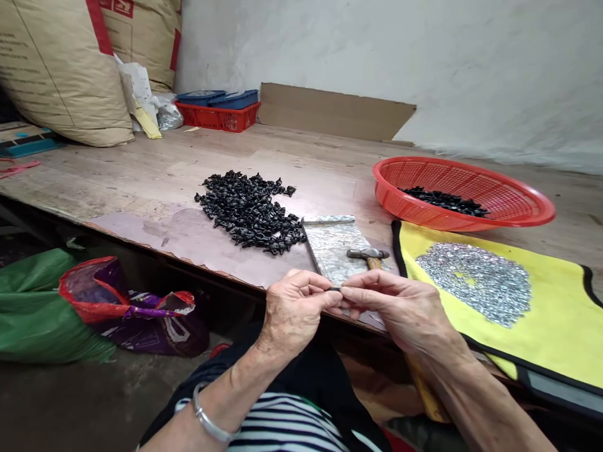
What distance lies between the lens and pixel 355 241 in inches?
16.19

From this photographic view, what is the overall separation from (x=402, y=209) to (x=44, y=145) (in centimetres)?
105.6

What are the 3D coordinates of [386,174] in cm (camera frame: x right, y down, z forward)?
(20.8, -17.5, 58.1)

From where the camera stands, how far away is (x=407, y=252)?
42.1cm

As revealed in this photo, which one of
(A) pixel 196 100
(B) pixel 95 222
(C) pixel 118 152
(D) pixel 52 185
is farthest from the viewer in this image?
(A) pixel 196 100

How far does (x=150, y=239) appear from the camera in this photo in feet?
1.026

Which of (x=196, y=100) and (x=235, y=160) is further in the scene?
(x=196, y=100)

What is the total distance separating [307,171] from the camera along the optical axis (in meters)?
0.635

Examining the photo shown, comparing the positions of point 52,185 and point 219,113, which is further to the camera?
point 219,113

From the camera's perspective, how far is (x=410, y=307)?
221 mm

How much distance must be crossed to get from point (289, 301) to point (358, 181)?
547 mm

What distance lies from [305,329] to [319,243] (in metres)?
0.210

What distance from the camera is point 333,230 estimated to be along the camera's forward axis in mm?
423

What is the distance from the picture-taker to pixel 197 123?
0.777 m

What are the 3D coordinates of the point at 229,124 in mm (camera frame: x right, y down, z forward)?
(-293, -563, 775)

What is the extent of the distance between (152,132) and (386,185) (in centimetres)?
82.8

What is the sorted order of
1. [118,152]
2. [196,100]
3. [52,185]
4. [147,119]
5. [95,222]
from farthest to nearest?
1. [196,100]
2. [147,119]
3. [118,152]
4. [52,185]
5. [95,222]

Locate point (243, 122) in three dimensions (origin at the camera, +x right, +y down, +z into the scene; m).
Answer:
(-0.240, -0.577, 0.796)

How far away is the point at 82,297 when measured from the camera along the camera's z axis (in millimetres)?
378

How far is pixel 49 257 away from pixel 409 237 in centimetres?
113.1

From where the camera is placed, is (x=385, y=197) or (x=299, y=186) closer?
(x=385, y=197)

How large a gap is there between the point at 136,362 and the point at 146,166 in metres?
1.007

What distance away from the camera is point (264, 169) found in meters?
0.587
